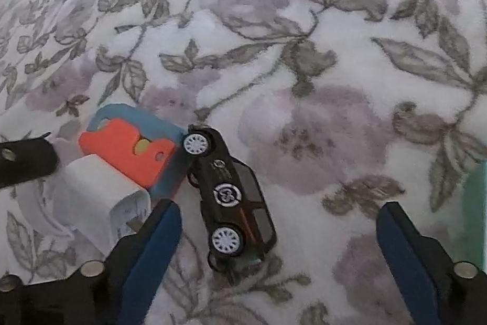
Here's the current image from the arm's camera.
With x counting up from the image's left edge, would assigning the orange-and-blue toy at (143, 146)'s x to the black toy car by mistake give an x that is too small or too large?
Too small
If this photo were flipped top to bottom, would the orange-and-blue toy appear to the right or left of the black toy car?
Left
